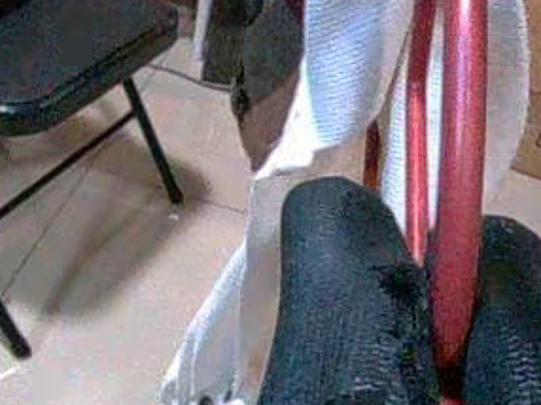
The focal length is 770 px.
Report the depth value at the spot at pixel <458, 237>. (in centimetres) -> 7.1cm.
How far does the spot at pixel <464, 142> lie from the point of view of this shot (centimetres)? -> The camera is 7.3cm from the spot at pixel <464, 142>.
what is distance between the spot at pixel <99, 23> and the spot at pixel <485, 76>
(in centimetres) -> I'd say 104.1cm.
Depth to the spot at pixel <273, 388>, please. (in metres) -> 0.065m.
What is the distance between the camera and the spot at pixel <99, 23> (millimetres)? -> I'd estimate 1059mm.
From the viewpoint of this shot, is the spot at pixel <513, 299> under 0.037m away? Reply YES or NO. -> NO
